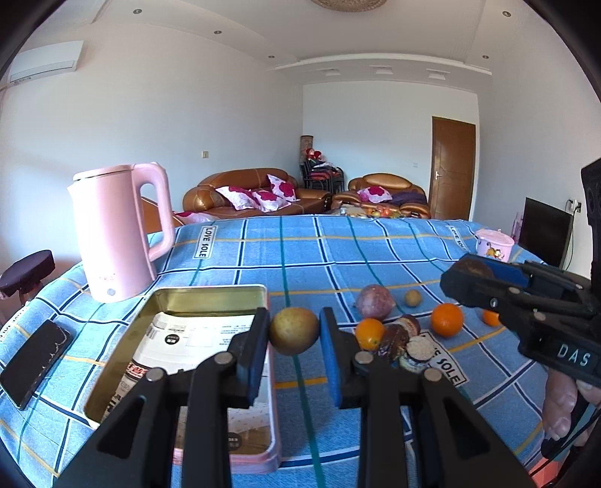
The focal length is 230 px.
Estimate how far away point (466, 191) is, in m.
3.28
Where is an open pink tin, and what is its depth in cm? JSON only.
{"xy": [210, 297], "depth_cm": 27.2}
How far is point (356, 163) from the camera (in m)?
4.06
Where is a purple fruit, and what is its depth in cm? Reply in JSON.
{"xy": [375, 302], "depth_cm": 25.7}
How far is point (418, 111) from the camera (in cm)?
315.7
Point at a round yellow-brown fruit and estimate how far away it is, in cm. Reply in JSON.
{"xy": [294, 335], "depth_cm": 10.4}
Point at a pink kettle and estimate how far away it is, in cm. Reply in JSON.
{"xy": [120, 233], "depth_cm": 28.4}
